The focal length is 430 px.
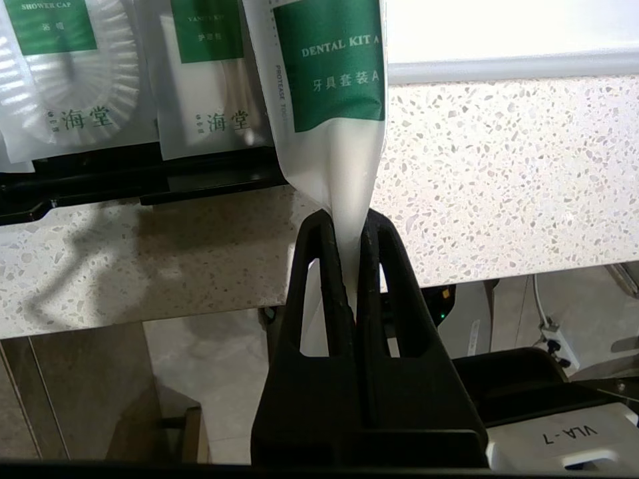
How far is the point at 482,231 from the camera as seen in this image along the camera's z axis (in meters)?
0.281

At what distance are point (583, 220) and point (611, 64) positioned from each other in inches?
3.84

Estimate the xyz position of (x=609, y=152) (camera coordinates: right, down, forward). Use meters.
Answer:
(0.186, -0.056, 0.280)

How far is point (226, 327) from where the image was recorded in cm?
127.5

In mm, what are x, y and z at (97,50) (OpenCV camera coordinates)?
(-95, -81, 183)

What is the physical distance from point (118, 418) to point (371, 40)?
104.5 cm

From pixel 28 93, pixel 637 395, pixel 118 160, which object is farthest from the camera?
pixel 637 395

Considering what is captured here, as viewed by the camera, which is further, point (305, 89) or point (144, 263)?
point (144, 263)

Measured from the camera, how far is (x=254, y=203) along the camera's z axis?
244 millimetres

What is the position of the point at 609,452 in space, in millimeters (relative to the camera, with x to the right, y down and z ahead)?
(292, 215, 436)

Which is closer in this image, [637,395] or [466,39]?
[466,39]

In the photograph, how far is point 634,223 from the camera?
1.002ft

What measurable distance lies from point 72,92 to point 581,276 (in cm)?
156.4

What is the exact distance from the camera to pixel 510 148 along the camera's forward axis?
0.862 ft

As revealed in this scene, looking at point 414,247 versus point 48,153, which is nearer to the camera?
point 48,153

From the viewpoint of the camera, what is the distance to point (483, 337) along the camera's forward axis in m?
1.109

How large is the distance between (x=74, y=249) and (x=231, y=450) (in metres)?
1.458

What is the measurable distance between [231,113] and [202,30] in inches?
1.46

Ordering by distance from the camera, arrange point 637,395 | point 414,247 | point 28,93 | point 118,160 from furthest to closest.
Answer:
1. point 637,395
2. point 414,247
3. point 118,160
4. point 28,93

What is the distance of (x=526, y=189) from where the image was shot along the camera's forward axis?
276mm

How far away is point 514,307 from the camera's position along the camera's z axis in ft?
4.623

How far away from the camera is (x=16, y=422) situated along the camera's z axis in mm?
549
